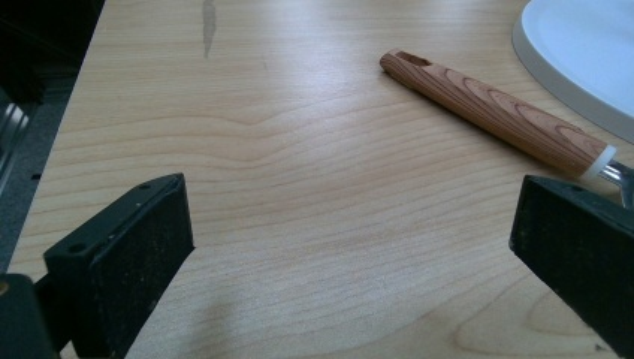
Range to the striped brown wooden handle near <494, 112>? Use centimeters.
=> 15.8
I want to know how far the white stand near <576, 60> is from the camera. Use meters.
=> 0.201
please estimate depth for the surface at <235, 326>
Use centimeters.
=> 10.5
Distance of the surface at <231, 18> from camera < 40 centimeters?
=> yes
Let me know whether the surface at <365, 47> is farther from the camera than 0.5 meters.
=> no
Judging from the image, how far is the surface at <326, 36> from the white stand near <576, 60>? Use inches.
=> 6.2
